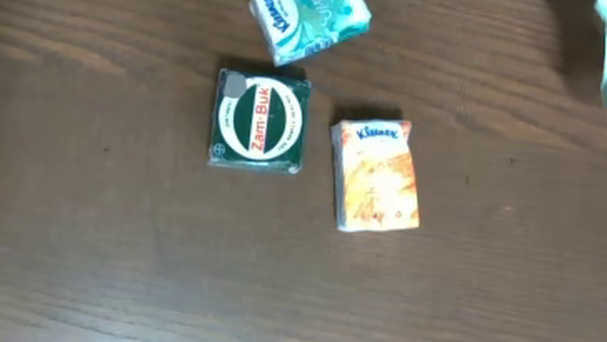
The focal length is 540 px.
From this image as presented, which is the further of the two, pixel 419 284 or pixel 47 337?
pixel 419 284

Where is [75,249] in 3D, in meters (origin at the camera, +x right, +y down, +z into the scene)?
(-0.154, 0.053, 0.350)

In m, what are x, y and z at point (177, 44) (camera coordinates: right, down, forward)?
(-0.090, -0.089, 0.383)

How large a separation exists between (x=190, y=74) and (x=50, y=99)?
0.322 ft

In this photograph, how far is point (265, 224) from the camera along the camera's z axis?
1.241 ft

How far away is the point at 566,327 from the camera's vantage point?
41.1 cm

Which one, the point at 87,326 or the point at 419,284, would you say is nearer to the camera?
the point at 87,326

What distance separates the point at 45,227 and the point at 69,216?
17 millimetres

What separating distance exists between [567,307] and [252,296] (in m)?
0.234

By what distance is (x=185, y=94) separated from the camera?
1.245ft

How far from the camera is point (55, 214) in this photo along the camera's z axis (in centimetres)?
35.1

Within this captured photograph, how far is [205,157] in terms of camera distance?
1.234 feet

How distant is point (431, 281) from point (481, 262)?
1.59 inches

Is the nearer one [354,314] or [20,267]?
[20,267]

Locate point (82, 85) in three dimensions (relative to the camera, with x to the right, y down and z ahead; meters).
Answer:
(-0.154, -0.059, 0.366)

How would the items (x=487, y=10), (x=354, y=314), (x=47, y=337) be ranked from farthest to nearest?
(x=487, y=10)
(x=354, y=314)
(x=47, y=337)

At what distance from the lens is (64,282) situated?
346 mm

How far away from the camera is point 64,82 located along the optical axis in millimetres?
364

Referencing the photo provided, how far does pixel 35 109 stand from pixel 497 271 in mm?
348

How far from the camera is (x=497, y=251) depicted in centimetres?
40.9

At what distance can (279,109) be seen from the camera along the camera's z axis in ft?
1.201

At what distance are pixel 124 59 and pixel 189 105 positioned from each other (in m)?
0.056

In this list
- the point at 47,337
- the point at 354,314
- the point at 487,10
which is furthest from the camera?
the point at 487,10
